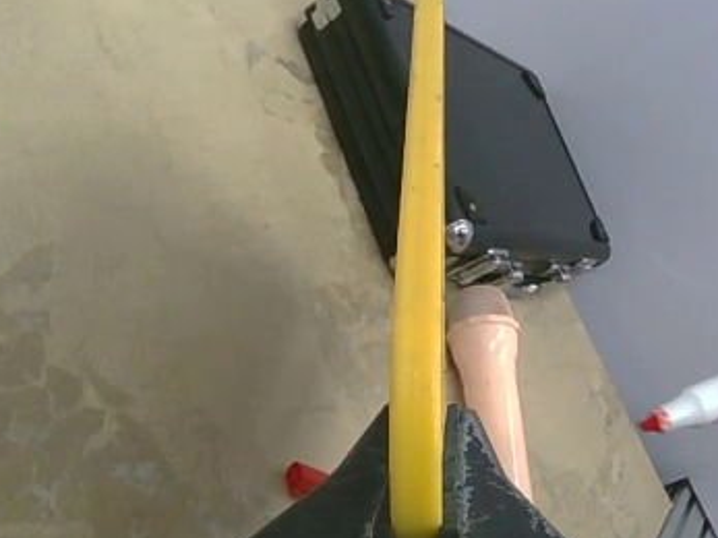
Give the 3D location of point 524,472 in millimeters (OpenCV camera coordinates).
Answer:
(101, 124, 478)

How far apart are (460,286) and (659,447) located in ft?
1.16

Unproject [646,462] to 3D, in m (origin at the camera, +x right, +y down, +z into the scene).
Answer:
(0.273, 0.184, 0.733)

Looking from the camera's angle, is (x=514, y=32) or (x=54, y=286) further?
(x=514, y=32)

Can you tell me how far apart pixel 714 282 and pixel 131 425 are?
57.8cm

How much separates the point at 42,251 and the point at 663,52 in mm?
596

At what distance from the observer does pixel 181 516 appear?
32.8 centimetres

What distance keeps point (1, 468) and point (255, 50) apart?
1.054 ft

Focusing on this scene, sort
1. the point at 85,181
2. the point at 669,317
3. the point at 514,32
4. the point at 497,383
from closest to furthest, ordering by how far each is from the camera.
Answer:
the point at 85,181 < the point at 497,383 < the point at 669,317 < the point at 514,32

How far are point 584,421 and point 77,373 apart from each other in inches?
18.21

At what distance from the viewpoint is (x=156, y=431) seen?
1.110 ft

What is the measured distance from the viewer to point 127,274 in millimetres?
365

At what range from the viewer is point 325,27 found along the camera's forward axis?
55.9 centimetres

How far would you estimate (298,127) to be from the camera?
20.75 inches

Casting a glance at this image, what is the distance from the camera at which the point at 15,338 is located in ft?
1.02

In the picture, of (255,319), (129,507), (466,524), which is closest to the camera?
(466,524)

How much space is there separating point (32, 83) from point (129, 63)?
66 mm

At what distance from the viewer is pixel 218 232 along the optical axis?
421mm

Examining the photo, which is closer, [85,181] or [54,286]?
[54,286]

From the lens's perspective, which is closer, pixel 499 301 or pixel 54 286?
pixel 54 286

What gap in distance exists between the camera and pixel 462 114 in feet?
1.91

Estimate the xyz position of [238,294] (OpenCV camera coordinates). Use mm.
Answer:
(-58, 13, 412)

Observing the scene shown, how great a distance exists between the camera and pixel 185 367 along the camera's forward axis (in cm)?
36.5
